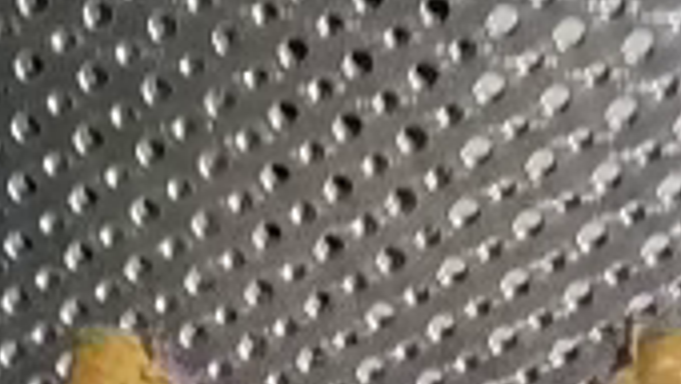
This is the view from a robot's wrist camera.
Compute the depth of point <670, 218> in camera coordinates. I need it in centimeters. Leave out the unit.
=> 36.1
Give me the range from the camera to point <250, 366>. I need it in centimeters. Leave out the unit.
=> 39.9
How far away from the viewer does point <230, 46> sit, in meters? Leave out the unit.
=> 0.366
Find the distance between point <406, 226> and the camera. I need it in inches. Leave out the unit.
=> 14.7
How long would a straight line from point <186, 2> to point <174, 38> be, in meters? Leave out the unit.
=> 0.012
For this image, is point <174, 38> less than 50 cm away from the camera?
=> yes
